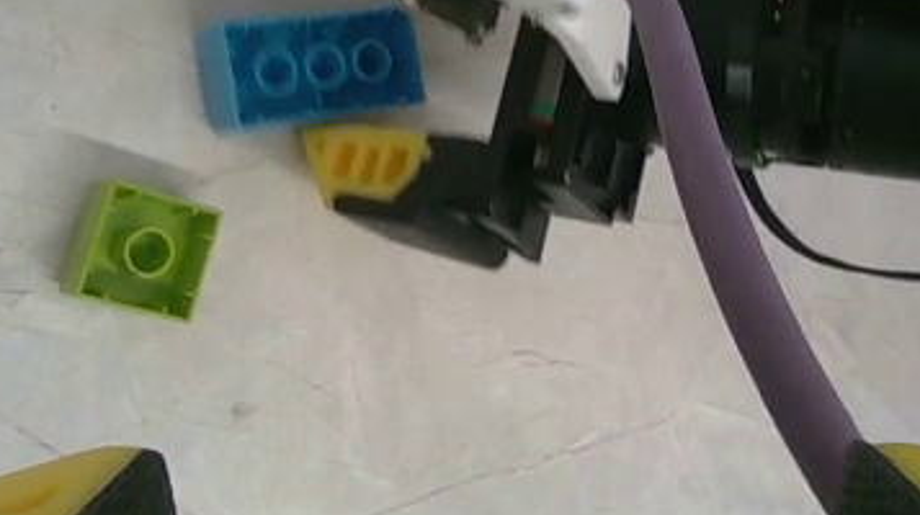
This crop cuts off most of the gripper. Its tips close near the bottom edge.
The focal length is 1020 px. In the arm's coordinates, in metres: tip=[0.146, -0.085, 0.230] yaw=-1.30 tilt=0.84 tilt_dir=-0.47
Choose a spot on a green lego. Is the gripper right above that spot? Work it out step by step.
Green lego: pixel (145, 248)
Spot straight below the gripper: (3, 338)
Error right in the picture ≈ 0.030 m
Error up in the picture ≈ 0.024 m
Picture right, in the arm's axes = (cos(yaw), sin(yaw)) = (cos(-1.30), sin(-1.30)) = (0.267, -0.964)
Picture up, in the arm's axes = (-sin(yaw), cos(yaw)) = (0.964, 0.267)
Move = error right · picture right + error up · picture up = 0.030 · (0.267, -0.964) + 0.024 · (0.964, 0.267) = (0.031, -0.023) m
New position = tip + move = (0.146, -0.085) + (0.031, -0.023) = (0.177, -0.108) m
Length of the move = √(0.031² + (-0.023)²) = 0.039 m
Lined up (within 0.02 m)? 0.039 ≥ 0.02, so no
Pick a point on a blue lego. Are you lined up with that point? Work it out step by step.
Blue lego: pixel (310, 63)
Spot straight below the gripper: (3, 338)
Error right in the picture ≈ 0.076 m
Error up in the picture ≈ 0.080 m
Picture right, in the arm's axes = (cos(yaw), sin(yaw)) = (cos(-1.30), sin(-1.30)) = (0.267, -0.964)
Picture up, in the arm's axes = (-sin(yaw), cos(yaw)) = (0.964, 0.267)
Move = error right · picture right + error up · picture up = 0.076 · (0.267, -0.964) + 0.080 · (0.964, 0.267) = (0.097, -0.052) m
New position = tip + move = (0.146, -0.085) + (0.097, -0.052) = (0.243, -0.137) m
Length of the move = √(0.097² + (-0.052)²) = 0.110 m
Lined up (within 0.02 m)? 0.110 ≥ 0.02, so no
